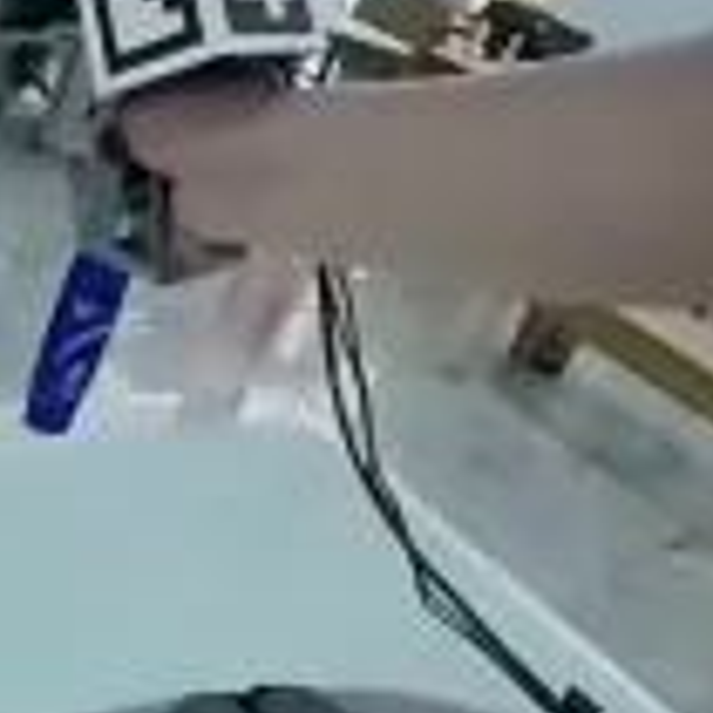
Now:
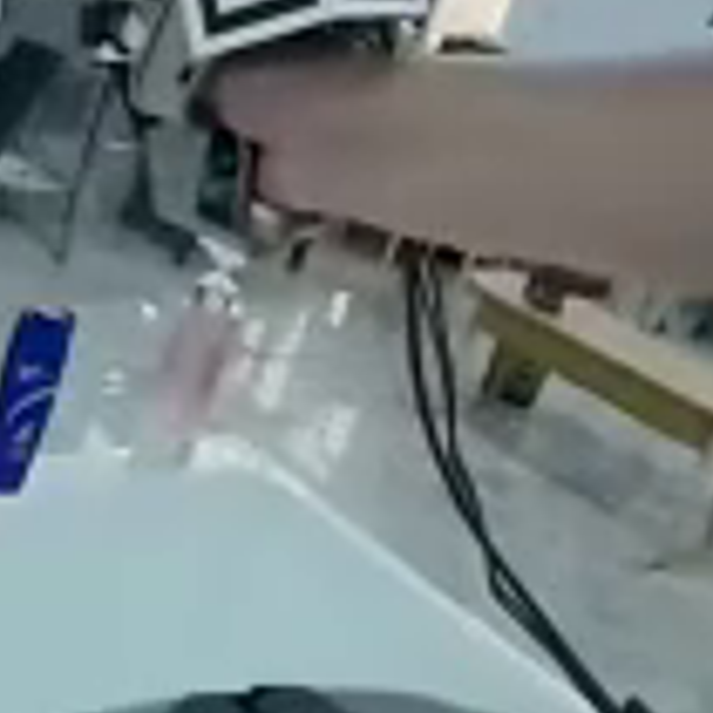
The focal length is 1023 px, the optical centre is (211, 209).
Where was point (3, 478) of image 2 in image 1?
[50, 418]
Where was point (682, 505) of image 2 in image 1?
[708, 488]
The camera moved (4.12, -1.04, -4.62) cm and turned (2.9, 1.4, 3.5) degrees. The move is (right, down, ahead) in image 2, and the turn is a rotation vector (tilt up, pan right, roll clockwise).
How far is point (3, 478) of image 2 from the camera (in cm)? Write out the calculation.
In image 1: (50, 418)
Lens distortion: too large to triangulate
Estimated depth ≈ 93.5 cm
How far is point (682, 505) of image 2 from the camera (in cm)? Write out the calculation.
In image 1: (708, 488)
Lens distortion: too large to triangulate
Estimated depth ≈ 304.8 cm
